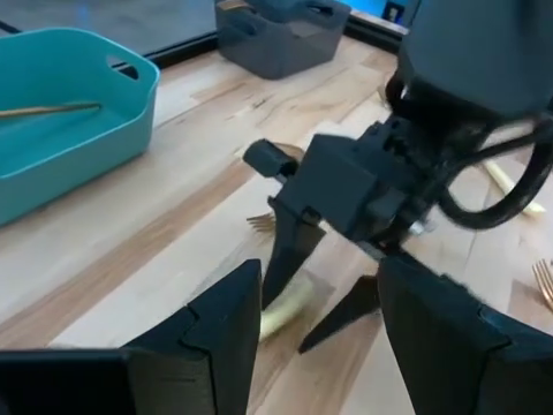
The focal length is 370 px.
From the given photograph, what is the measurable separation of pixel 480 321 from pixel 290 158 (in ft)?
0.656

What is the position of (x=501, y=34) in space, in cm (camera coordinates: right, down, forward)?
(8.8, -6.8, 14.2)

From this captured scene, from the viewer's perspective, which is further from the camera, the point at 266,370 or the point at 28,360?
the point at 266,370

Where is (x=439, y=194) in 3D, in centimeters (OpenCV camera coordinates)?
(9.5, -0.8, 21.5)

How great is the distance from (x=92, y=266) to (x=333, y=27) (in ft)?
1.645

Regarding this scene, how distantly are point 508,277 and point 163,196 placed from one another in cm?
33.0

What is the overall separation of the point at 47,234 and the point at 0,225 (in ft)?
0.115

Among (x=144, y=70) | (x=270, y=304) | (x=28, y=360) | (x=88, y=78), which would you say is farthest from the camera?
(x=88, y=78)

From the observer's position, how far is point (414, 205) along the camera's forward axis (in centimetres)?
20.2

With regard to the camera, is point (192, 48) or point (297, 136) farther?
point (192, 48)

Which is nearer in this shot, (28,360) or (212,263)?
(28,360)

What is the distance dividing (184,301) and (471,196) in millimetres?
336

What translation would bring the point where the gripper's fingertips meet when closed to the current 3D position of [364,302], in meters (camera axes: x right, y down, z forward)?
(0.039, 0.036, 0.110)

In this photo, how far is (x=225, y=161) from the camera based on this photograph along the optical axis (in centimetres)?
39.6

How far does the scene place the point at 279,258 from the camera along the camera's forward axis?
0.816 feet

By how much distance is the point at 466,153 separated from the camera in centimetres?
20.6

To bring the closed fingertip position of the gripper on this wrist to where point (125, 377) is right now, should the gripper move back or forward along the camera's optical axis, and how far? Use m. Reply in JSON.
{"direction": "back", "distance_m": 0.073}

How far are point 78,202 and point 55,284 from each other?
8.4cm

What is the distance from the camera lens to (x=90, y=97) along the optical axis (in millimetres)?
420

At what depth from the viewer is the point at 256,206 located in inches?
14.01

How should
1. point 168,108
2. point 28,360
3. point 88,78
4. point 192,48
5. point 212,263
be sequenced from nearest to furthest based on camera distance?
1. point 28,360
2. point 212,263
3. point 88,78
4. point 168,108
5. point 192,48

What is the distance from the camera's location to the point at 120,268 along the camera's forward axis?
285 mm

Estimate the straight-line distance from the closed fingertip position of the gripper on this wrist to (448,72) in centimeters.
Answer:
10.1

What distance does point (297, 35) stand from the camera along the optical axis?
0.516 metres

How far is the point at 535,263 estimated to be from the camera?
1.174ft

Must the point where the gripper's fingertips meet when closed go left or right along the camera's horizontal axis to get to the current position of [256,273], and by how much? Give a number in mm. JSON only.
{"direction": "left", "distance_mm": 18}

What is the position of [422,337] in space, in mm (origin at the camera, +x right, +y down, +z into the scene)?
(31, 28, 79)
